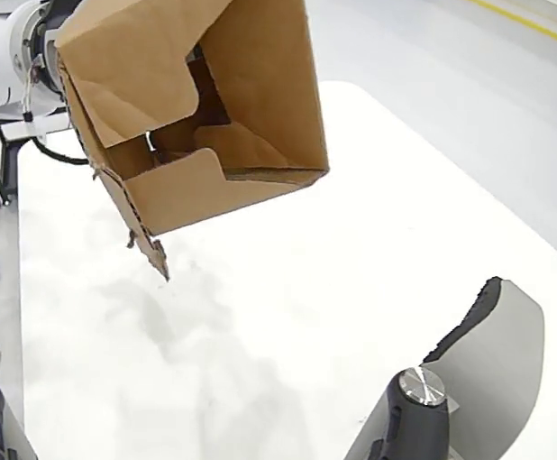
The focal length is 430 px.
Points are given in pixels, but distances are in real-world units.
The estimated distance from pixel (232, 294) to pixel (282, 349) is 0.08 m.
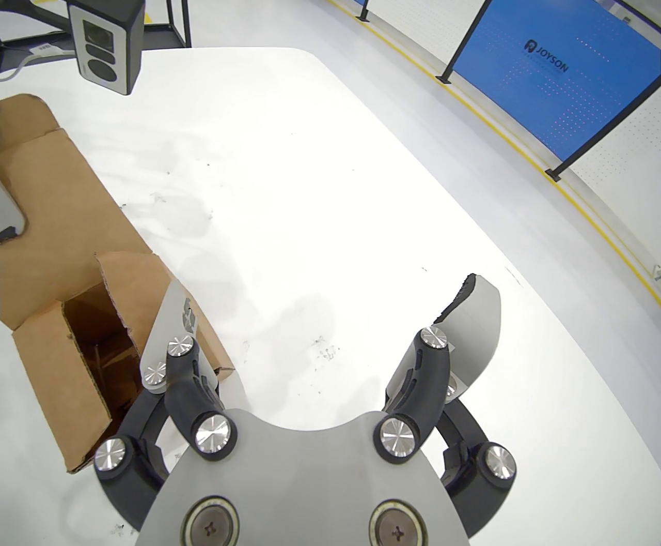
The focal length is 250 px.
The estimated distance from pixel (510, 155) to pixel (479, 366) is 2.59 m.
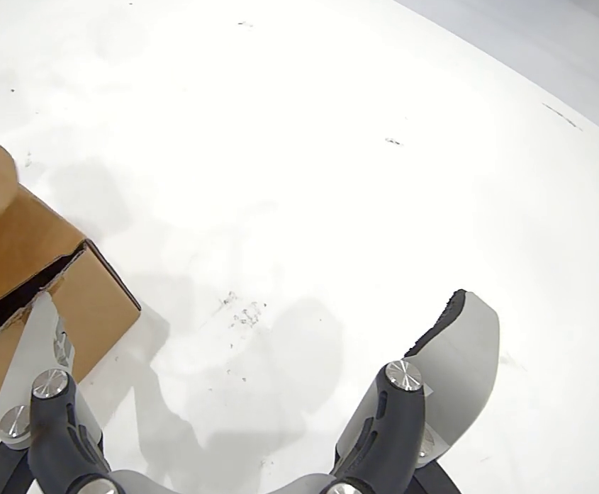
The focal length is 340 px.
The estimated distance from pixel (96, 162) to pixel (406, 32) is 0.29 m.
